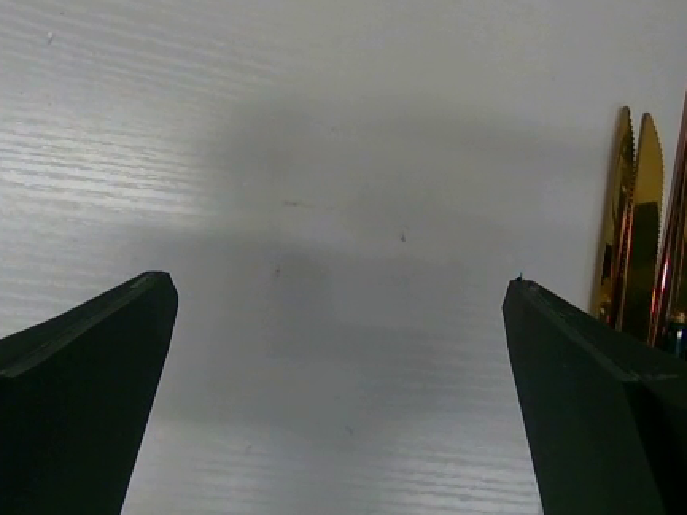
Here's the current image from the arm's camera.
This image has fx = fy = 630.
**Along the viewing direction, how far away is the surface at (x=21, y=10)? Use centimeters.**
21.1 cm

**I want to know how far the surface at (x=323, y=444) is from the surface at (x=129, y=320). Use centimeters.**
14.1 cm

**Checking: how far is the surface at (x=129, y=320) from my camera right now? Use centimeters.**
12.6 cm

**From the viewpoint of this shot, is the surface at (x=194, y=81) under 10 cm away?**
nope

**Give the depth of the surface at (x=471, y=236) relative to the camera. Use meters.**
0.250 m

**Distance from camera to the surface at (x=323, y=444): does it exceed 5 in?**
yep

